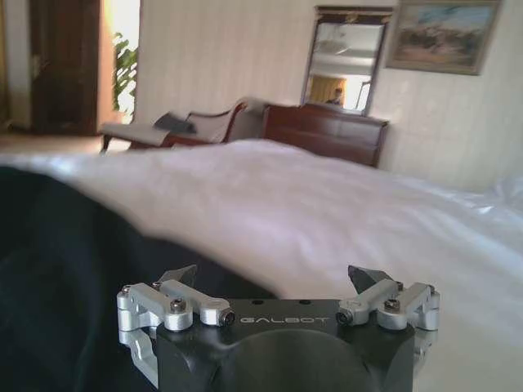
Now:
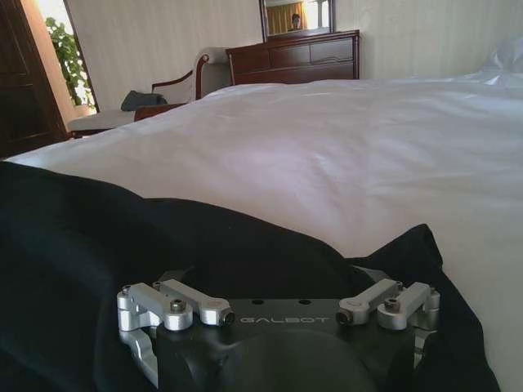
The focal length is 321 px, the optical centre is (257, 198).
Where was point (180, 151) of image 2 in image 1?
[191, 195]
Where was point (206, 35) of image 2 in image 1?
[251, 85]
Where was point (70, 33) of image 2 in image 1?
[133, 49]
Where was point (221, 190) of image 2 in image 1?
[213, 243]
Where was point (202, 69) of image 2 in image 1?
[237, 114]
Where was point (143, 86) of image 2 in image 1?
[180, 111]
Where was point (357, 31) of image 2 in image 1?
[386, 122]
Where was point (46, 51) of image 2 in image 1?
[105, 57]
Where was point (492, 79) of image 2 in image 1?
[486, 207]
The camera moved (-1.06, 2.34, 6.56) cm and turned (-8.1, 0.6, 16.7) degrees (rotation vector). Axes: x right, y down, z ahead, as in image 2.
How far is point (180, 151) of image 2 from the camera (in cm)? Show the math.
Same point in image 1: (191, 195)
Lens distortion: small
Corrected for the turn = (191, 195) rotated by (8.1, -0.6, -16.7) degrees = (182, 170)
Parallax in y = 170 - 151 = 19 px
Pixels from centre = 170 - 198 = -28 px
Depth = (focal length × move down - pixels from centre × move ahead) / parallax = (321 × 2.34 - (-28) × 6.56) / 19 = (751.14 - (-183.68)) / 19 = 934.82 / 19 = 49.2 cm
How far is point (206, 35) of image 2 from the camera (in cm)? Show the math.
Same point in image 1: (251, 85)
Lens distortion: small
Corrected for the turn = (251, 85) rotated by (8.1, -0.6, -16.7) degrees = (206, 39)
Parallax in y = 39 - 35 = 4 px, too small to triangulate
Estimated depth ≈ 331.6 cm
